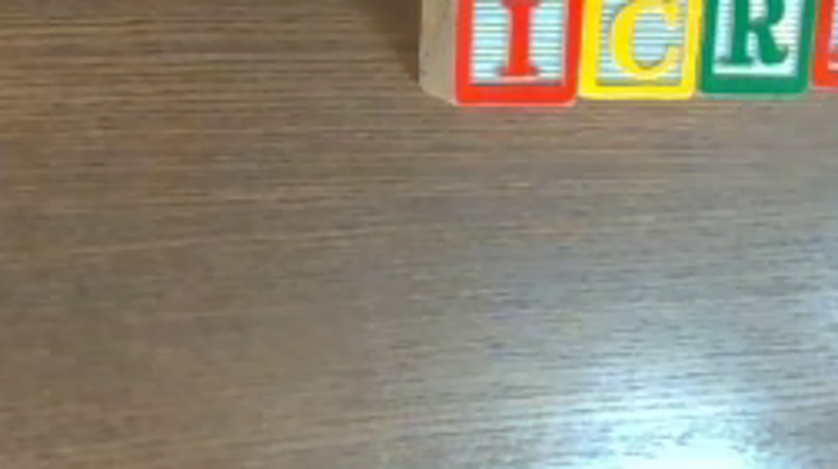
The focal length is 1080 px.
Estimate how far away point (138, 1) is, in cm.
25.5
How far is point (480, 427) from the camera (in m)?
0.30
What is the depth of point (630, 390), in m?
0.30
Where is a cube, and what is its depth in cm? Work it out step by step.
Position in the image: (497, 14)
Opposite edges: (423, 38), (573, 38)
Span in pixels = 573 - 423 = 150 px
True span ≈ 3.5 cm
Distance = focal length · true span / span in pixels = 1080 · 3.5 / 150 = 25.2 cm
